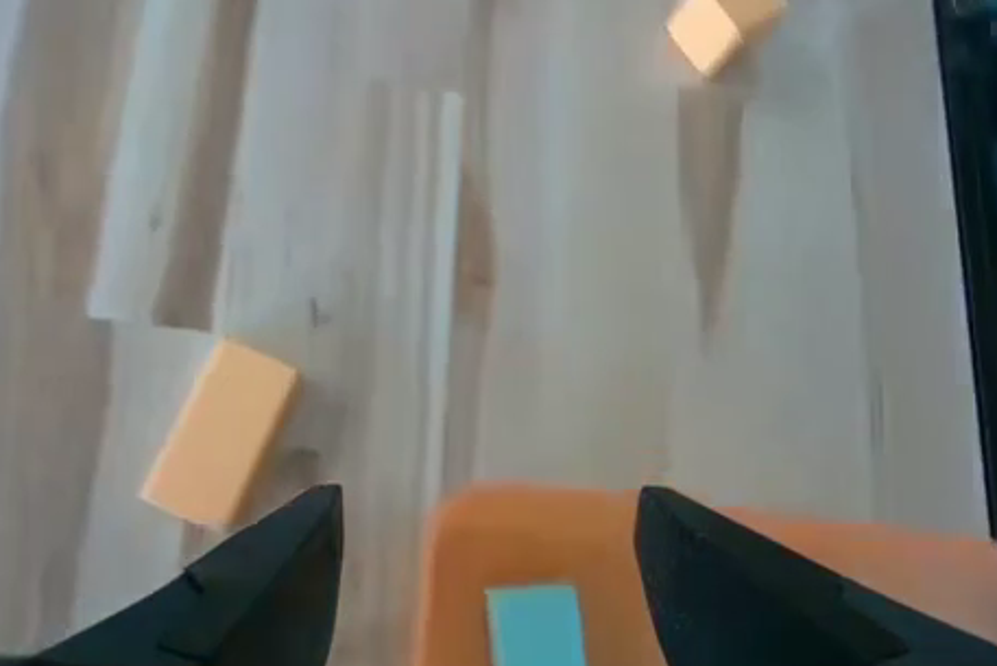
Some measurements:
(1) From the camera's view, to catch the teal block near column 535, row 621 before it topples sideways into the tan block near column 221, row 437, put the support on its left or right side?
Solution: left
(2) Sliding the tan block near column 221, row 437 away from the teal block near column 535, row 621? Push it left or right, as the camera sees it?
Solution: left
